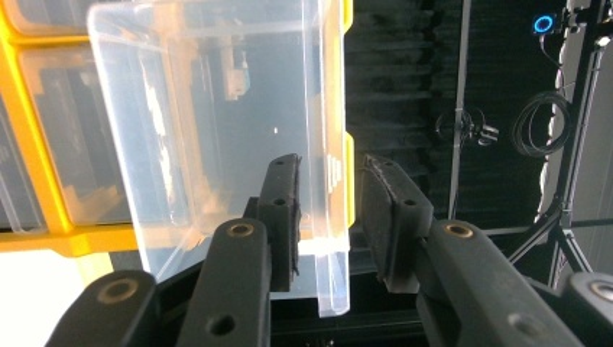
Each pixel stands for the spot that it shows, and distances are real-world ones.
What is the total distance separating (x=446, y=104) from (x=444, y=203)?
2.092 ft

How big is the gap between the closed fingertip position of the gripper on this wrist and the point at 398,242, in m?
0.038

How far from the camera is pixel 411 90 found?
189.5cm

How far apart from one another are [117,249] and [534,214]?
2611 millimetres

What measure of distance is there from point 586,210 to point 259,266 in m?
3.000

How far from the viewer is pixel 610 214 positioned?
226.6 centimetres

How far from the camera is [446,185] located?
203.9 cm

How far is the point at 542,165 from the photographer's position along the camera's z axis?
2.079 metres

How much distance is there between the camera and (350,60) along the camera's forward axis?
184.0 centimetres

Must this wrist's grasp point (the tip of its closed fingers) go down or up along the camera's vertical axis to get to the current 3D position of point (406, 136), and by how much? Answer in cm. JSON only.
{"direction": "up", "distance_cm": 23.3}

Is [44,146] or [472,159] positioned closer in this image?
[44,146]

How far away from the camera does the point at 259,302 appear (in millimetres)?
54

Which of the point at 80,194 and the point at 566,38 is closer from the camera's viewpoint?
the point at 80,194

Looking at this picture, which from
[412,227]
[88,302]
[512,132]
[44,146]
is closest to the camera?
[88,302]

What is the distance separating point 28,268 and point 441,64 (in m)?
2.052

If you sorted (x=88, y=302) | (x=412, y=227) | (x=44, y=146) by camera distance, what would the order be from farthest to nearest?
1. (x=44, y=146)
2. (x=412, y=227)
3. (x=88, y=302)

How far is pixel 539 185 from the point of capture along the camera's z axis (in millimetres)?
2112

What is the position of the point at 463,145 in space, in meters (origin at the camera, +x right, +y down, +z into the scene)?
(0.995, -0.176, 1.979)

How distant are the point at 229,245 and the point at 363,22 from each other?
199.8 centimetres

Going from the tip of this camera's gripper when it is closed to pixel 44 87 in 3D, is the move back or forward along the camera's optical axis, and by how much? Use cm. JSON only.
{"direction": "forward", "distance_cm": 7.7}

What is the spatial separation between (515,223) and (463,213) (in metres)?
0.402

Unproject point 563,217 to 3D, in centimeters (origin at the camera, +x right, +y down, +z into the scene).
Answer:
(98.6, 17.0, 119.6)

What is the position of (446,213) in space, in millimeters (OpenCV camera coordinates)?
(934, 267, 2090)

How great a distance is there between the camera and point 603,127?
2.130m

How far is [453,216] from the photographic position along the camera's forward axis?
209.0 cm

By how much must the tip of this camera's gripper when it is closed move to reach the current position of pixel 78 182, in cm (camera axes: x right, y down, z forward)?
(-16.0, 0.0, 9.5)
